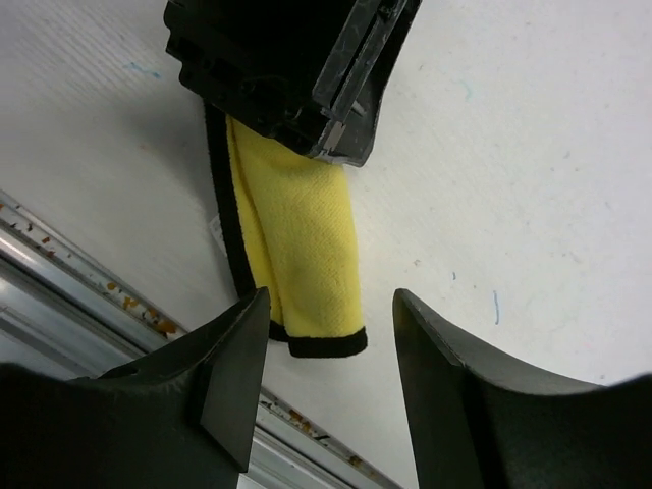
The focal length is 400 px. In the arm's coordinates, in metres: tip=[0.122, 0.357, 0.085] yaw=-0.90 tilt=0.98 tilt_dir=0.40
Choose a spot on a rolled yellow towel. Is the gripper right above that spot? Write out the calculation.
Rolled yellow towel: pixel (301, 245)
Going straight down, the gripper lands at: (293, 292)
Error right in the picture: about 0.002 m
Error up in the picture: about 0.023 m
Picture right, in the arm's axes = (cos(yaw), sin(yaw)) = (cos(-0.90), sin(-0.90)) = (0.622, -0.783)
Picture up, in the arm's axes = (-sin(yaw), cos(yaw)) = (0.783, 0.622)
Move = error right * picture right + error up * picture up = 0.002 * (0.622, -0.783) + 0.023 * (0.783, 0.622) = (0.019, 0.013) m
Target = tip + move = (0.122, 0.357) + (0.019, 0.013) = (0.141, 0.370) m
Distance to move = sqrt(0.019^2 + 0.013^2) = 0.023 m
Lined up (within 0.02 m)? 0.023 >= 0.02, so no
